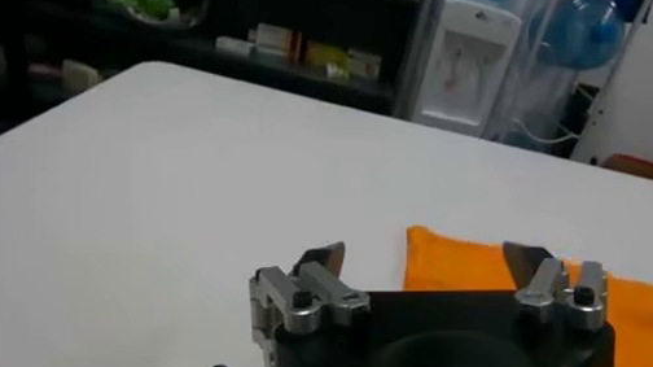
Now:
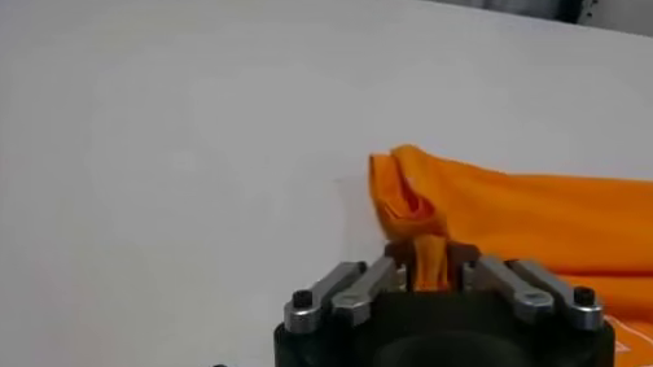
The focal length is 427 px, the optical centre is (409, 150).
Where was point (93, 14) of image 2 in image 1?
[124, 141]
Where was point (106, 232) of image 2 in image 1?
out of view
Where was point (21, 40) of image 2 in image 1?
[47, 177]
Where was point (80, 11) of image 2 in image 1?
[112, 136]
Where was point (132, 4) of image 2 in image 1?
[164, 128]
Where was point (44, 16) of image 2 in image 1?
[75, 142]
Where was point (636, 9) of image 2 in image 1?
[638, 121]
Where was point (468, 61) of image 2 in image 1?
[499, 217]
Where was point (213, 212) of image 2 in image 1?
out of view
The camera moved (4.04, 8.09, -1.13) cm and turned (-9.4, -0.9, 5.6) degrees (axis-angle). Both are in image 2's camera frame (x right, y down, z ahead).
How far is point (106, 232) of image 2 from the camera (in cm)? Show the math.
Same point in image 1: out of view, so can't triangulate
Estimated depth: about 20.4 cm
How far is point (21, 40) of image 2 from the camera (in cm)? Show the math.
Same point in image 1: (47, 177)
Lens distortion: small
With the camera's turn undone = (47, 177) rotated by (9.4, 0.9, -5.6) degrees = (61, 141)
Parallax in y = 141 - 40 = 101 px
Pixels from centre = 141 - 150 = -9 px
Depth = (focal length * move down - pixels from centre * move ahead) / parallax = (427 * 8.09 - (-9) * (-1.13)) / 101 = (3454.43 - 10.17) / 101 = 3444.26 / 101 = 34.1 cm
